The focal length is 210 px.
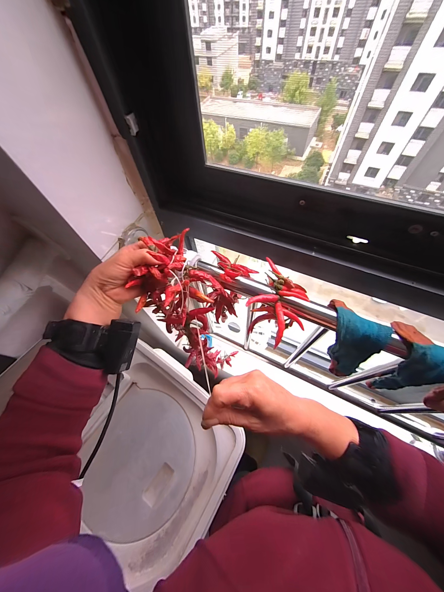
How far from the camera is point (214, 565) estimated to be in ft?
0.60

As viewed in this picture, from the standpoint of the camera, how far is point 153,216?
41.9 cm

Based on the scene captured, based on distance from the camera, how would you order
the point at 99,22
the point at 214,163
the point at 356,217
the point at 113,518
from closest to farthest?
the point at 99,22
the point at 356,217
the point at 214,163
the point at 113,518

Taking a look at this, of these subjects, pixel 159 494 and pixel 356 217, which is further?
pixel 159 494

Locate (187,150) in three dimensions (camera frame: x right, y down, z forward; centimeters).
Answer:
(-5.6, -23.6, 33.5)

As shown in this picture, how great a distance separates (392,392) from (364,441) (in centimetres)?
53.9

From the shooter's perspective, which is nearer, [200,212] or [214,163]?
[214,163]

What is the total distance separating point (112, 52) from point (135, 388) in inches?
22.81

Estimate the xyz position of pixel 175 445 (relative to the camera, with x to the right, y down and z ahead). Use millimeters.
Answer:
(-101, 323, 446)

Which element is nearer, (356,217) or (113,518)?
(356,217)

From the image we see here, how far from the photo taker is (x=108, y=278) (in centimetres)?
27.0

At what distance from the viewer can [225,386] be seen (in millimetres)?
230

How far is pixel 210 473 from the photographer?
0.42 metres

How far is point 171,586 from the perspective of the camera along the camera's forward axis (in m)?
0.18

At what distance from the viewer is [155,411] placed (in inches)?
19.06

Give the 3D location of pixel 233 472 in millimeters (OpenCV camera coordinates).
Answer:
(23, 358, 420)

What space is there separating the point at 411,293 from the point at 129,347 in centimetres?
40.8

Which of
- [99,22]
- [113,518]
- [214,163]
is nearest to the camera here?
[99,22]

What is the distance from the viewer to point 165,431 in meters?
0.46

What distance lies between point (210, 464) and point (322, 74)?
65.1 cm

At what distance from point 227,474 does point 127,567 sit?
0.725ft

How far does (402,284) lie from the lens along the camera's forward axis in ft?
0.99

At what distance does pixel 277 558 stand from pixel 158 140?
0.51 meters
